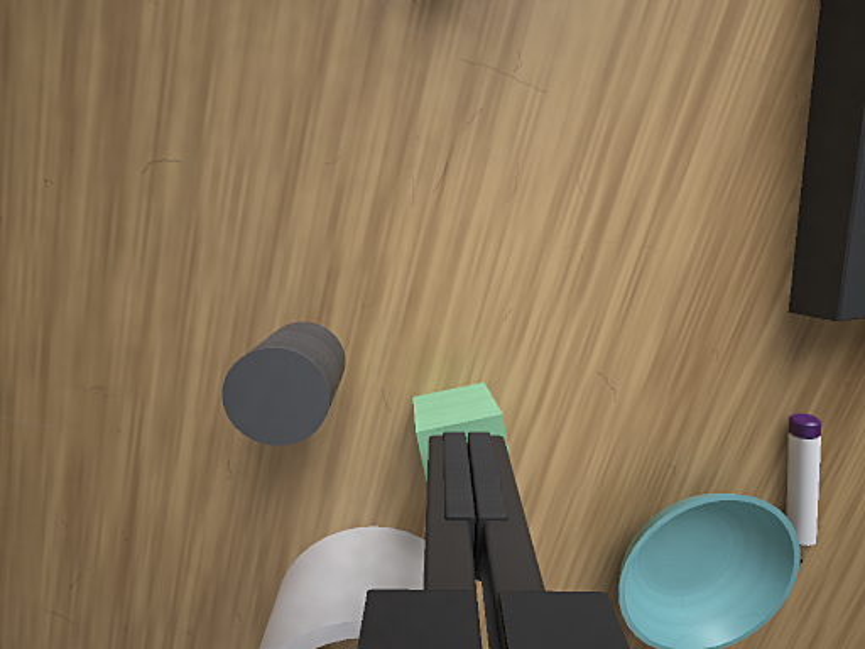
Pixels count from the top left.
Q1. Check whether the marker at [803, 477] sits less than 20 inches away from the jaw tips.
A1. Yes

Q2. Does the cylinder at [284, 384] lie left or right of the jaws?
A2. Left for the cylinder at [284, 384].

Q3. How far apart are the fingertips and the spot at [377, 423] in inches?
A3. I'd put it at 2.2 inches.

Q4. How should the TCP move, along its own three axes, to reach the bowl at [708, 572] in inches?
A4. Shift 5.3 inches right, 4.1 inches down and 1.7 inches forward.

